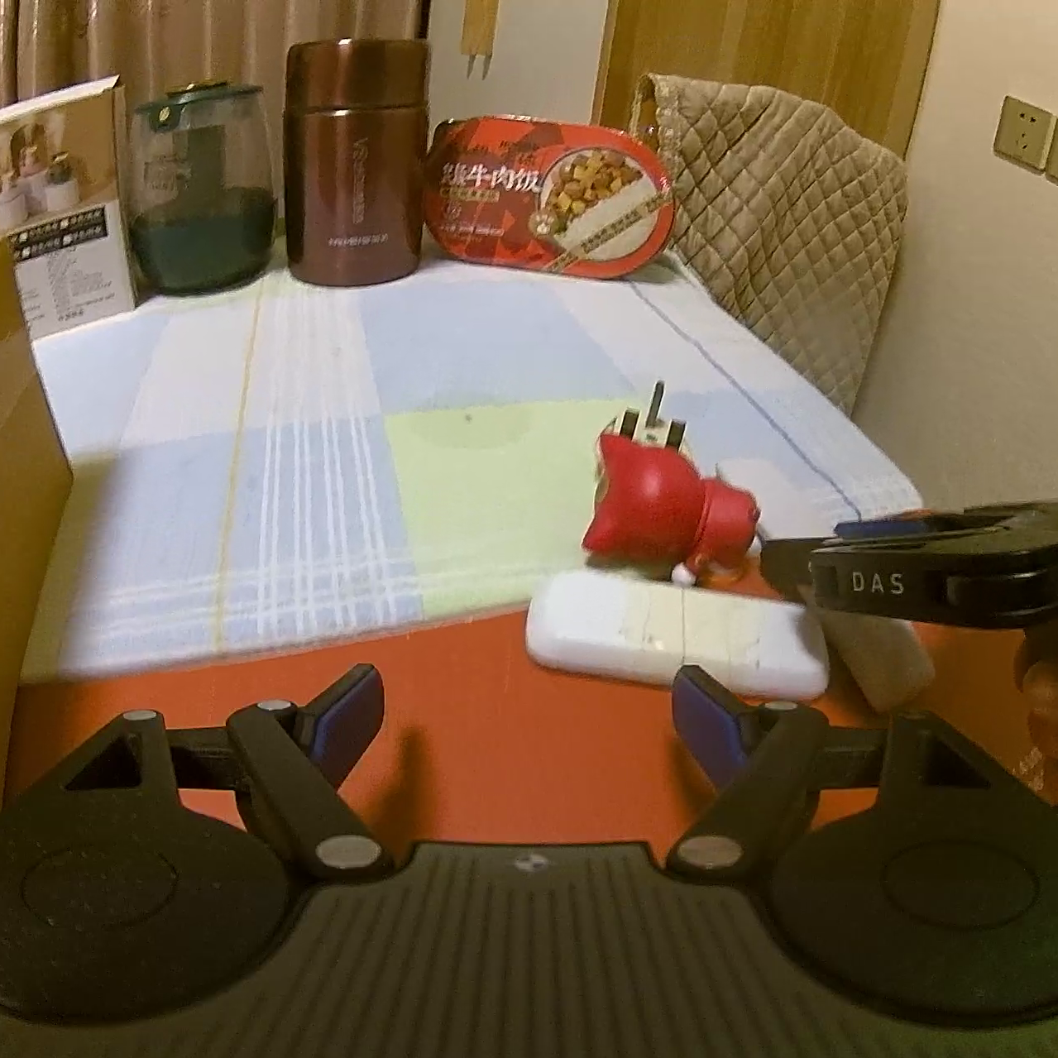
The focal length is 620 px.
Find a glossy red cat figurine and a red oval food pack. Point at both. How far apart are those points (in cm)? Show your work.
Glossy red cat figurine: at (659, 509), depth ≈ 23.3 cm
Red oval food pack: at (544, 195), depth ≈ 45.3 cm
Gap in the image plane ≈ 26.5 cm
Depth gap = 45.3 - 23.3 = 22.0 cm
Distance = √(gap in the image plane² + depth gap²) = √(26.5² + 22.0²) = 34.4 cm
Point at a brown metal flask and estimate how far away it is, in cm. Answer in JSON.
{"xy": [356, 98], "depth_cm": 34.6}
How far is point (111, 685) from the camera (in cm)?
17.9
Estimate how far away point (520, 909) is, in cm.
5.2
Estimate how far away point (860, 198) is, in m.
0.605
